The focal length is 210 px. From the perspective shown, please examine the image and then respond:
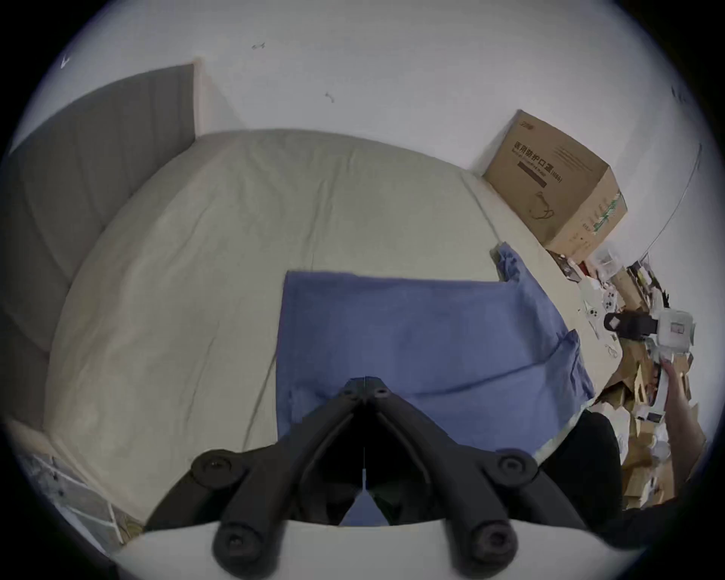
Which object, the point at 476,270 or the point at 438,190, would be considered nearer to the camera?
the point at 476,270

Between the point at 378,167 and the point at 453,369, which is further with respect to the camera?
the point at 378,167

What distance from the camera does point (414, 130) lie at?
81.3 centimetres

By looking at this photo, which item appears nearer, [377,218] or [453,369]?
[453,369]

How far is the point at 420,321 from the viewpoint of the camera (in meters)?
0.31

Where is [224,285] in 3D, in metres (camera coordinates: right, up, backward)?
(-0.197, 0.008, -0.265)

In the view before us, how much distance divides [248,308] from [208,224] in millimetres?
209

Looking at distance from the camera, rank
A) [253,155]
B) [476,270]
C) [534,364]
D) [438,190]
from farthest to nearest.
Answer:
[438,190] > [253,155] > [476,270] > [534,364]

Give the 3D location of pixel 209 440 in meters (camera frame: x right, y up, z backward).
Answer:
(-0.165, -0.161, -0.154)

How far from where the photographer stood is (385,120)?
765 mm

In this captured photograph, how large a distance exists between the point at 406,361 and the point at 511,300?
1.003ft

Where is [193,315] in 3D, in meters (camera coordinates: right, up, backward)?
(-0.225, -0.033, -0.227)

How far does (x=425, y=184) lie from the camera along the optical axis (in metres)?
0.63

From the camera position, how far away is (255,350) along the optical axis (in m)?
0.23

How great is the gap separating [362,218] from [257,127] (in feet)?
2.59

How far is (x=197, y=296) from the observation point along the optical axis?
0.24 meters

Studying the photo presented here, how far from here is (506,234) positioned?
0.60 meters

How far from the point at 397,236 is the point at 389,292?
0.14 meters

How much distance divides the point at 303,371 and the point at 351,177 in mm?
496

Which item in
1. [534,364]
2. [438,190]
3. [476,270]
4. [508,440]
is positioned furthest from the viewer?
[438,190]

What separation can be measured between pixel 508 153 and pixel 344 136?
869mm

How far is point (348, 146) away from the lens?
2.242 ft

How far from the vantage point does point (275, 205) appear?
0.39 m
